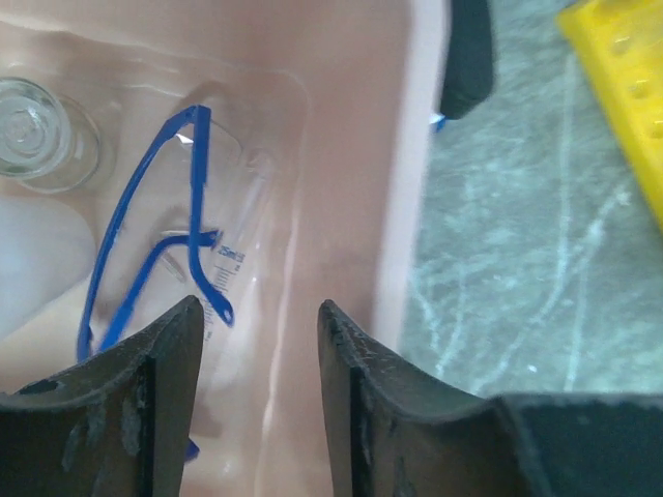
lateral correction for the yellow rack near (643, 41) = Right
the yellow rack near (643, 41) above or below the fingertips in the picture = Above
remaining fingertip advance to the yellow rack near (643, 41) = 21.8 cm
